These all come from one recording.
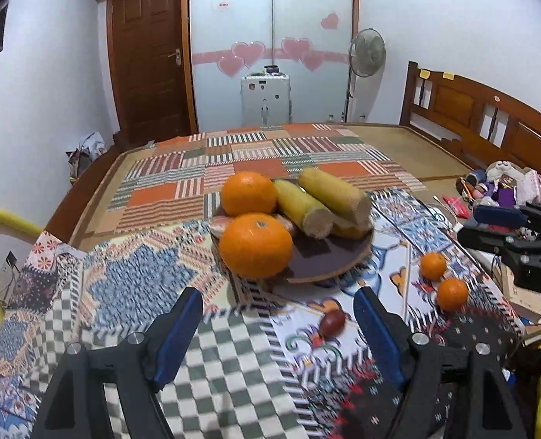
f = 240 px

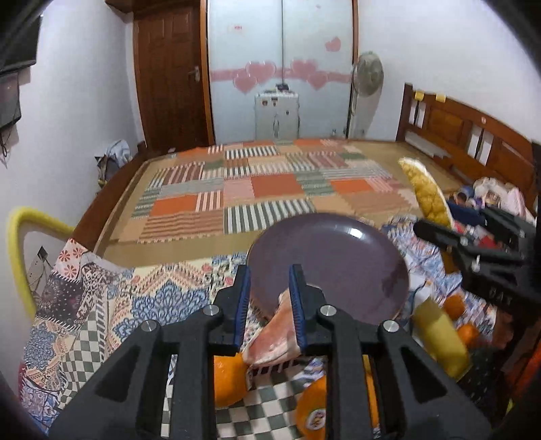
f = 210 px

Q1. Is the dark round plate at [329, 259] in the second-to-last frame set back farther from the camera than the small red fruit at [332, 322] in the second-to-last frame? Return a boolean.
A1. true

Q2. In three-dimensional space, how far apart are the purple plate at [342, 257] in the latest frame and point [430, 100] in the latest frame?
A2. 154.1 cm

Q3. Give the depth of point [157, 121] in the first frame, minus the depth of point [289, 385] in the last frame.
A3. 217.8 cm

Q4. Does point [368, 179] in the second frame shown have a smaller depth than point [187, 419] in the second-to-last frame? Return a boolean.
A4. false

